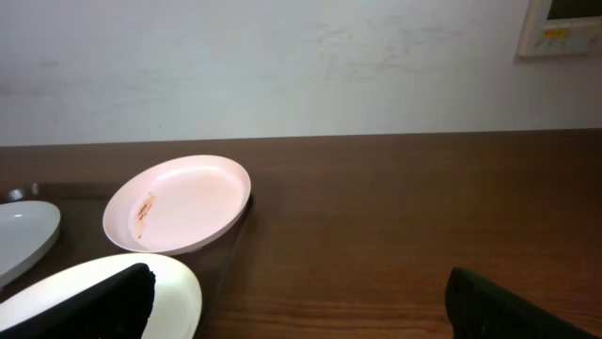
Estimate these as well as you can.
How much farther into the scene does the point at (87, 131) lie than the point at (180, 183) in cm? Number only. 20.6
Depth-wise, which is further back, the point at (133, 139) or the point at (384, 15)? point at (133, 139)
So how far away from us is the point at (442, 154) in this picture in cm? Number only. 52.4
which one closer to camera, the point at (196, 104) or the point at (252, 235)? point at (252, 235)
